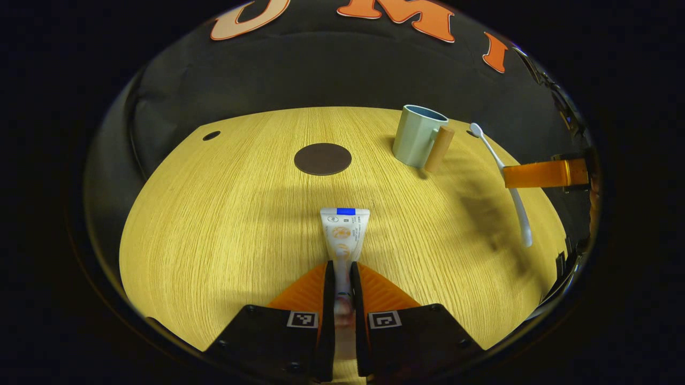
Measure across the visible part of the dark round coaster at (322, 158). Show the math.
True size ≈ 9.4 cm
Edge pixels: (294, 159), (351, 159)
Size in pixels = 351 − 294 = 57 px
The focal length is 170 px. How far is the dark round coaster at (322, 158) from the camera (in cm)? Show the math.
Depth = focal length × true size ÷ size in pixels = 170 × 9.4 ÷ 57 = 28.0 cm
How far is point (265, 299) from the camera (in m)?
0.124
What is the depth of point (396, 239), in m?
0.179
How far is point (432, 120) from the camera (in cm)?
19.3
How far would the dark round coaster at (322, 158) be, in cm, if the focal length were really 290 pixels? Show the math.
Depth = focal length × true size ÷ size in pixels = 290 × 9.4 ÷ 57 = 47.8 cm
